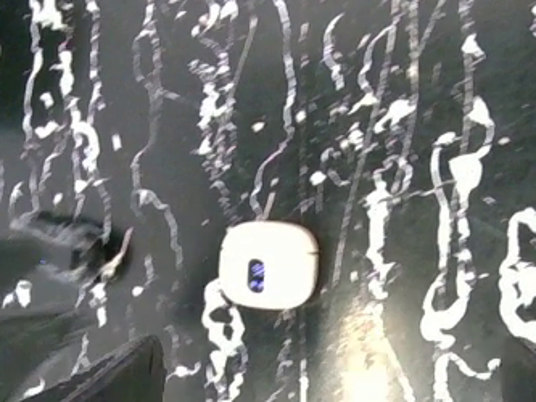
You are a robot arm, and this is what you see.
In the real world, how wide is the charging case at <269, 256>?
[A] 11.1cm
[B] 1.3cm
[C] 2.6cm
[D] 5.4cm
[D]
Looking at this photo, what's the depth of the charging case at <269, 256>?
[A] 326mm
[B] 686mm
[A]
